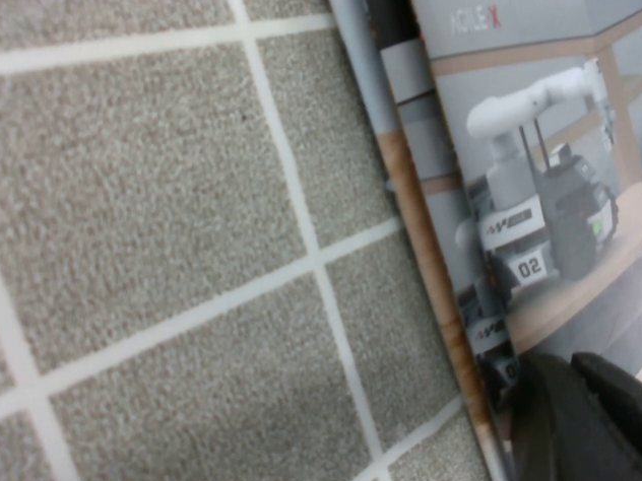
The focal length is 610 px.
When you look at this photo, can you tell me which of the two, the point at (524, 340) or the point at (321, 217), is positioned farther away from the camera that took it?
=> point at (524, 340)
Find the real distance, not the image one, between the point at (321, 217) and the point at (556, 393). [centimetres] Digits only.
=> 4.6
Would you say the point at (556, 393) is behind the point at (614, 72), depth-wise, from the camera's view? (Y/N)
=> N
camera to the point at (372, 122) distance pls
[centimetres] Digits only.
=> 11.3
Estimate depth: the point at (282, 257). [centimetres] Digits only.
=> 10.0
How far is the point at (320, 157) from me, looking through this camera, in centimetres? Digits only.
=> 10.7
